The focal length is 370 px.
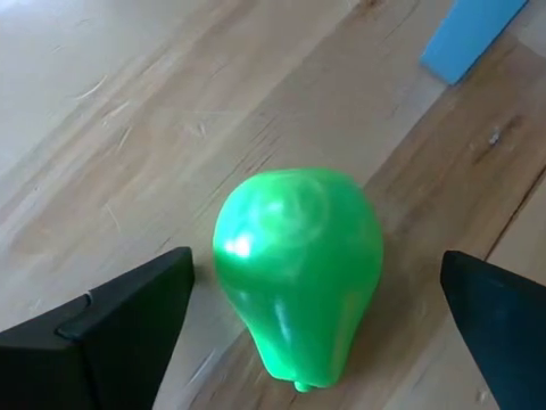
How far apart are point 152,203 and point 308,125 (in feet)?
0.180

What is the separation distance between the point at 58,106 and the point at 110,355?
9.0 cm

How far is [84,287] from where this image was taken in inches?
4.26

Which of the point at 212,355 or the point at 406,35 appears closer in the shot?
the point at 212,355

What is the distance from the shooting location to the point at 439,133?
0.395 feet

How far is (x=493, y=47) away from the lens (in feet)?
0.419

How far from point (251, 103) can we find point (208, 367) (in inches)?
3.23

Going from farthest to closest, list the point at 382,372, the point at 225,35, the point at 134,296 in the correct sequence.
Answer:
the point at 225,35
the point at 382,372
the point at 134,296

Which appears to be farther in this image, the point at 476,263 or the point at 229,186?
the point at 229,186

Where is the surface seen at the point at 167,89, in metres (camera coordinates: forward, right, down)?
(0.123, -0.035, -0.038)

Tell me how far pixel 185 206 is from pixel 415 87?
86 millimetres

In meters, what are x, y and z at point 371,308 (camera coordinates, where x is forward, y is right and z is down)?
(0.108, 0.029, 0.030)

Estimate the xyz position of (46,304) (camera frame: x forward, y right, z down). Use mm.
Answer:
(107, -65, 29)

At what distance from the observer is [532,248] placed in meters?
0.112

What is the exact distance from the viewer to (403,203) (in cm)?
11.5

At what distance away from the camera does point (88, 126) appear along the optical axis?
119mm

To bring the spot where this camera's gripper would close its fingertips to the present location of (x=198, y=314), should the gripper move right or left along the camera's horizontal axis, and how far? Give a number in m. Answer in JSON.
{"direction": "left", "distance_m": 0.035}

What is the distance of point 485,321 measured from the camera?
85mm

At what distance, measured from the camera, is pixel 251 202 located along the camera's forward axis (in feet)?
0.316

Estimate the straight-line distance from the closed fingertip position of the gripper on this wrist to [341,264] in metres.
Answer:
0.019

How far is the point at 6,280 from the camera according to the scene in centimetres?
10.8

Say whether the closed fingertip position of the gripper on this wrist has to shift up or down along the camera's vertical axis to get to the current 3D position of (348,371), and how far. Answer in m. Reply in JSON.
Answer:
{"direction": "down", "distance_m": 0.028}

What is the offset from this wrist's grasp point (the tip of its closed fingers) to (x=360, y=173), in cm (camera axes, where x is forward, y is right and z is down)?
(0.8, 1.5, -3.0)

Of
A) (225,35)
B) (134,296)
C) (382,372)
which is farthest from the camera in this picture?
(225,35)

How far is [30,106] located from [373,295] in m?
0.124

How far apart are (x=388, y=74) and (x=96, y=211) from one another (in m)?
0.105
